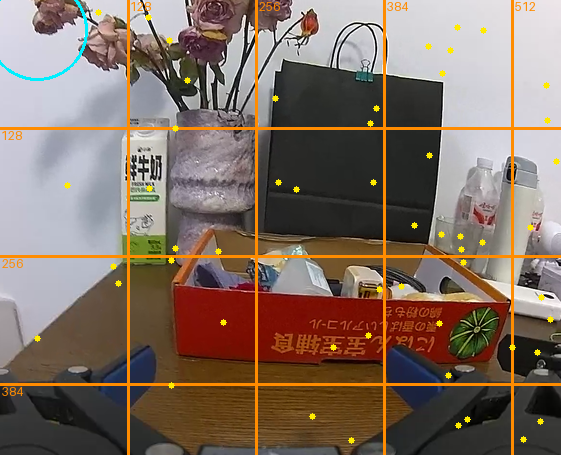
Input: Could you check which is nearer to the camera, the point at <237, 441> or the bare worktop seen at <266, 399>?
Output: Looks like the point at <237, 441>.
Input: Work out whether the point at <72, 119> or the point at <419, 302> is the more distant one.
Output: The point at <72, 119>, I'd say.
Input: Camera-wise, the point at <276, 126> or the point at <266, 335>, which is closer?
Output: That's the point at <266, 335>.
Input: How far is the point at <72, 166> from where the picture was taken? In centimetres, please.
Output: Somewhere near 62.4 cm.
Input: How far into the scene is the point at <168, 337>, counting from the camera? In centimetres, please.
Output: Somewhere near 34.4 cm.
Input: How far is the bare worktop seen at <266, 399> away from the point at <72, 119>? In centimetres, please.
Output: I get 63.0 cm.
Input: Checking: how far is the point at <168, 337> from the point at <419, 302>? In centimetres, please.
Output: approx 24.5 cm
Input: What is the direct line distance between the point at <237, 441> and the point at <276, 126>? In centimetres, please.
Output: It's about 41.7 cm.
